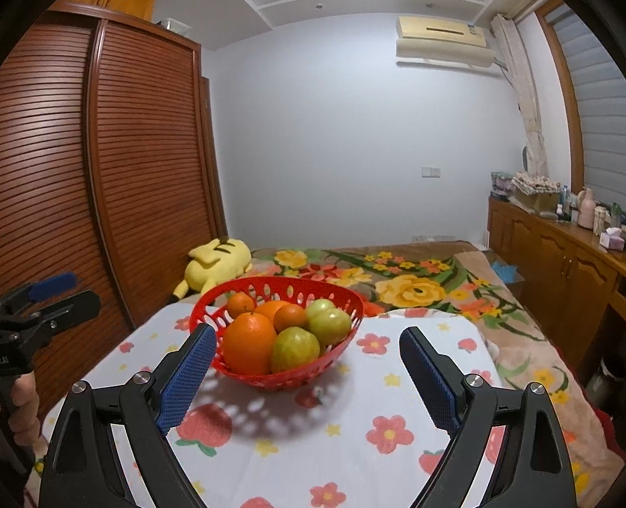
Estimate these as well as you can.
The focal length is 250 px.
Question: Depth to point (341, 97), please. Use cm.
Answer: 180.8 cm.

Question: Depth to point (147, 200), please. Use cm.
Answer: 86.9 cm.

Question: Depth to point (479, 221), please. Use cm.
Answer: 193.4 cm.

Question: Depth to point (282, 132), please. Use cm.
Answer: 202.3 cm.

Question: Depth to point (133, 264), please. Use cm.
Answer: 79.6 cm.

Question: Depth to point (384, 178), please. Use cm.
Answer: 200.8 cm.

